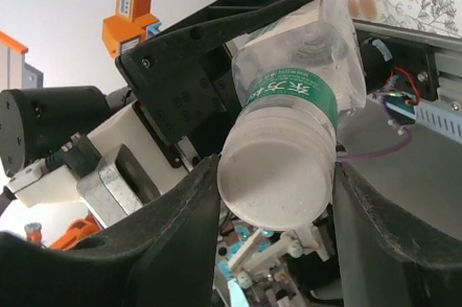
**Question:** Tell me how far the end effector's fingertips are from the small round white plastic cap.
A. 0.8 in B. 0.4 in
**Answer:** A

